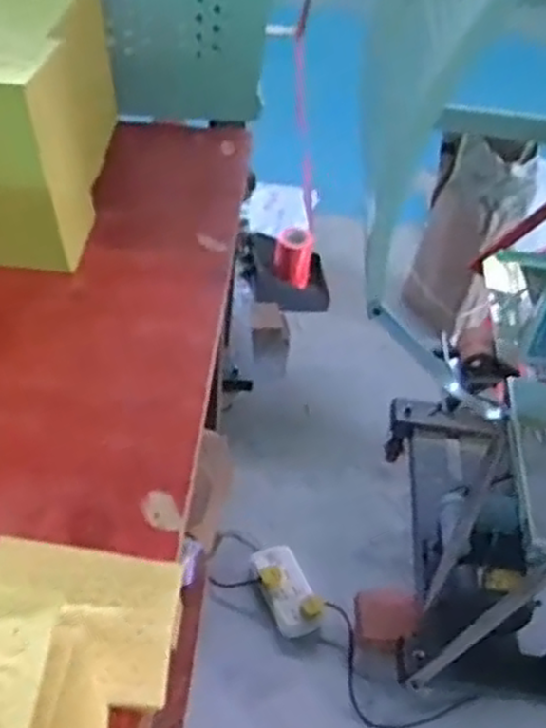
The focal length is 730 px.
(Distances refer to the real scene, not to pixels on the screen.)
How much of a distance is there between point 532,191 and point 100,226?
1202 mm

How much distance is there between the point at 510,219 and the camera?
1.892 m

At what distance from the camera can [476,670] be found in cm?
129.7

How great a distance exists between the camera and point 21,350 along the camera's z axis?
0.751 meters

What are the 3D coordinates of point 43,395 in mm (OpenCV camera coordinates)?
(-228, 32, 712)

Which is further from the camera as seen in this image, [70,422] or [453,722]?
[453,722]

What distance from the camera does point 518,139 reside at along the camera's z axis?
1.751m

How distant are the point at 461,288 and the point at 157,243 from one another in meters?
1.344

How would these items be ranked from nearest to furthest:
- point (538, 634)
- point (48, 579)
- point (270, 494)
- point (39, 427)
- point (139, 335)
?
point (48, 579) → point (39, 427) → point (139, 335) → point (538, 634) → point (270, 494)

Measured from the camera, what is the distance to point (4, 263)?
0.849 meters

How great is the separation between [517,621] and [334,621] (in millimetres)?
373

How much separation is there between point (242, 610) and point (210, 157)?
2.950 feet

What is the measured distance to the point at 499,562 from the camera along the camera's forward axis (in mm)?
1261

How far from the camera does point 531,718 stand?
136.3cm

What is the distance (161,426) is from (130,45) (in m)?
0.643

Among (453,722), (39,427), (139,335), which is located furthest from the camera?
(453,722)

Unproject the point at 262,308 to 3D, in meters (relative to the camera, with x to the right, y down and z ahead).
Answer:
(-0.030, -0.130, 1.857)

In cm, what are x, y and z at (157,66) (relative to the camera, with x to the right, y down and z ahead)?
(-16.9, -41.8, 110.4)

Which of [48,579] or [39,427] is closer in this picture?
[48,579]

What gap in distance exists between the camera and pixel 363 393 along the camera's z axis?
1.969 meters

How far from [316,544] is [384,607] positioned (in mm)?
305

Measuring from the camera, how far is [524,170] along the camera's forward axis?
5.891ft
